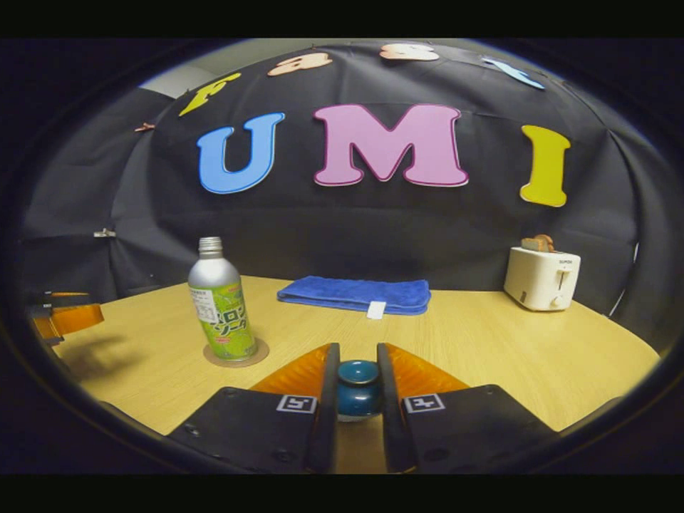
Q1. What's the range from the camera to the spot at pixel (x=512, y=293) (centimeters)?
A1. About 40.9 centimeters.

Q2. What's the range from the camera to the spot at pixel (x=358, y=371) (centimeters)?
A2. About 10.4 centimeters.

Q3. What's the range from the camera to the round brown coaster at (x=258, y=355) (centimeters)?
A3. About 25.3 centimeters.

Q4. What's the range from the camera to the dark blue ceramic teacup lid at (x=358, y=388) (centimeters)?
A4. About 9.4 centimeters.

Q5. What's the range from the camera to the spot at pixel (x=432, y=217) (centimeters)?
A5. About 49.5 centimeters.

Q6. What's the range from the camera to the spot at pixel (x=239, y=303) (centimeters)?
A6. About 22.3 centimeters.

